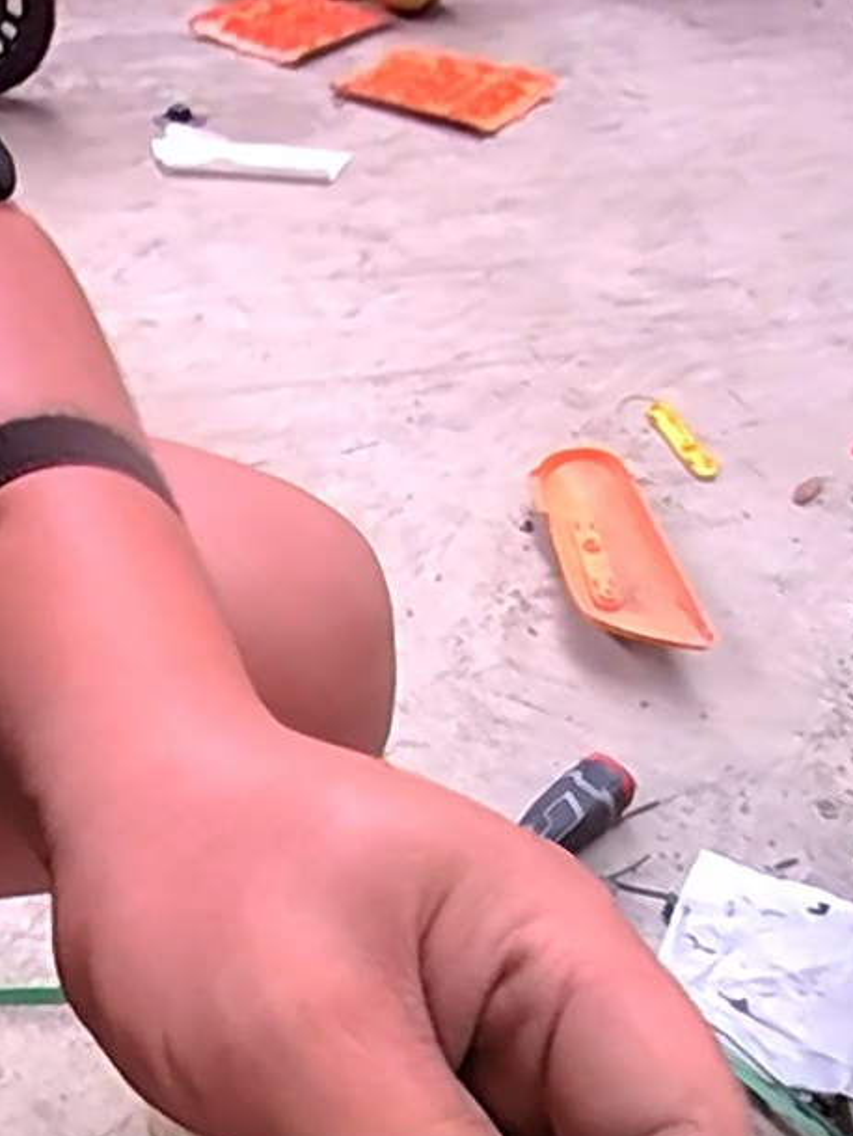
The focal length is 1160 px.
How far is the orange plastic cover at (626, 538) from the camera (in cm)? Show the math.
Endpoints: (565, 448), (671, 648)
True size: about 23.2 cm
Size in pixels = sqrt((671 - 565)^2 + (648 - 448)^2) = 226 px
Distance from the camera = focal length * true size / size in pixels = 1160 * 23.2 / 226 = 119.1 cm
